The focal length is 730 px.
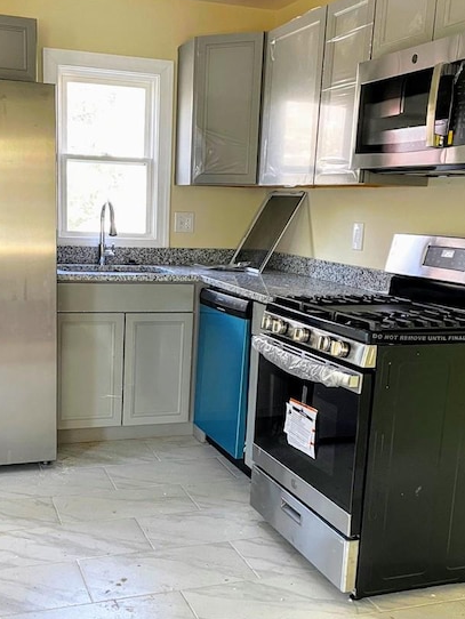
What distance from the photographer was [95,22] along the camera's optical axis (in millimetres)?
4096

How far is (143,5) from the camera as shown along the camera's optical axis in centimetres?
418

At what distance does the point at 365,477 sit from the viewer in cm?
238

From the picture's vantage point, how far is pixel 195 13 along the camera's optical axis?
4305mm

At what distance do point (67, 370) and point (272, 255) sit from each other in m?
1.45

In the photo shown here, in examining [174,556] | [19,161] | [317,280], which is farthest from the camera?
[317,280]

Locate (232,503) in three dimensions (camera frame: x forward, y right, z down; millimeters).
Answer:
(3265, 0, 882)

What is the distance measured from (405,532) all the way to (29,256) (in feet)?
6.63

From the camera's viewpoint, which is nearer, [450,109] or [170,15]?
[450,109]

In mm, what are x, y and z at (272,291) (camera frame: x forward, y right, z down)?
(3342, 180, -78)

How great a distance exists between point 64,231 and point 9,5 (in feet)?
3.96

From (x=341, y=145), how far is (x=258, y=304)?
782mm

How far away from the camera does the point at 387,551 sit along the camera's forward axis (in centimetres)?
245

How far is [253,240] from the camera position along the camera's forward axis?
4.54 meters

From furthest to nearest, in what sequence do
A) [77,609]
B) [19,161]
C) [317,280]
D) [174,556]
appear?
[317,280] → [19,161] → [174,556] → [77,609]

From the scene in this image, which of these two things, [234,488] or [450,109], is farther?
[234,488]

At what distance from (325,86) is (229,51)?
2.76 feet

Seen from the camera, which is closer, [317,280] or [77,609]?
[77,609]

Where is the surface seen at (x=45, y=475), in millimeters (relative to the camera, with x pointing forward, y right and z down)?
(3436, -908, 806)

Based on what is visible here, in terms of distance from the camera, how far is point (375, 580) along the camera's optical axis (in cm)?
246

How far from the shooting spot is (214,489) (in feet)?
11.2

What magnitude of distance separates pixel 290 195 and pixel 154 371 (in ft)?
4.30

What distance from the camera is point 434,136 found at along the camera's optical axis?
249cm
